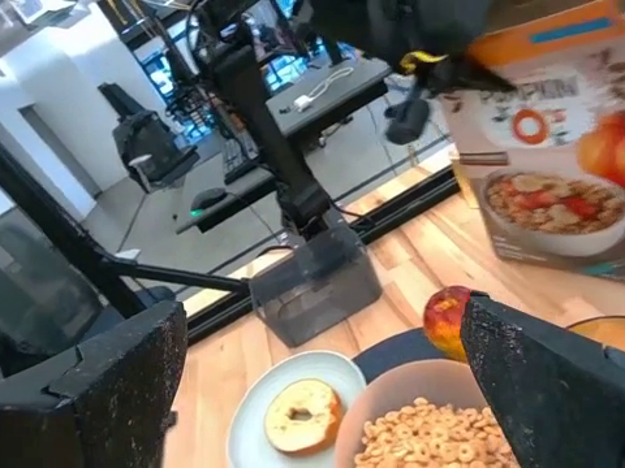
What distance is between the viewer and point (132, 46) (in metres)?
4.924

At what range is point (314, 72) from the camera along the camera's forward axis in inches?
64.60

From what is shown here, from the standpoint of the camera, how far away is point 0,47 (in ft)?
15.143

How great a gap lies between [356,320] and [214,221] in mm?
704

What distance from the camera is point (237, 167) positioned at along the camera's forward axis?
1299 millimetres

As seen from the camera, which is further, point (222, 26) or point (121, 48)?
point (121, 48)

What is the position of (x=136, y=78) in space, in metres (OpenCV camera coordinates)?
(-2.198, -1.934, 5.125)

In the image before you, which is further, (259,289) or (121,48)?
(121,48)

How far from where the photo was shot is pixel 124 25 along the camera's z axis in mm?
4846

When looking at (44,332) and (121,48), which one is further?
(121,48)

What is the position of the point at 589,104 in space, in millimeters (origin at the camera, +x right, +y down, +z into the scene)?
(244, -115, 387)

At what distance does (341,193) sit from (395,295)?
8.167ft

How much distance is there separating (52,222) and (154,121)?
12.652ft

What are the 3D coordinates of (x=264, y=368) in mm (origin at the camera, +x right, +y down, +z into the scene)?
(-76, 212, 660)

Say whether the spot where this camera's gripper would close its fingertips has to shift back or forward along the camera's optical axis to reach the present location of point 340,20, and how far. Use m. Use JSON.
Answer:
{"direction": "forward", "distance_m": 0.264}

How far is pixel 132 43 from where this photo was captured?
4.921m

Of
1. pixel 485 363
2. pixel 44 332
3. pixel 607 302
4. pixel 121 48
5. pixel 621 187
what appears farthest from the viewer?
pixel 121 48

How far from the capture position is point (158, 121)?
4.162 meters

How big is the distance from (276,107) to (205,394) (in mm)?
1005

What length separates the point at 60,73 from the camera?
4920mm

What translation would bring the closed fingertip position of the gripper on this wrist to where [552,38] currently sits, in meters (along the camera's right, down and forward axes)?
(0.197, -0.184, 0.256)

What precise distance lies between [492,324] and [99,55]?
5924mm

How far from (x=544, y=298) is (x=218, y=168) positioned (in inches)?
48.13

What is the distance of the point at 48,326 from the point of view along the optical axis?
1838 mm

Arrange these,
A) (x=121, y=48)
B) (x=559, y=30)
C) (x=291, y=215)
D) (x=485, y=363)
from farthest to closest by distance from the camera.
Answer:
1. (x=121, y=48)
2. (x=291, y=215)
3. (x=559, y=30)
4. (x=485, y=363)

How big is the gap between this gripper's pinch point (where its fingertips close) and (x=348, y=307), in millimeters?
561

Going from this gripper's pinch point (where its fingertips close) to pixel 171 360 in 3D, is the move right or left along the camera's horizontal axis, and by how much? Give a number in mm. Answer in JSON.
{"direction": "left", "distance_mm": 35}
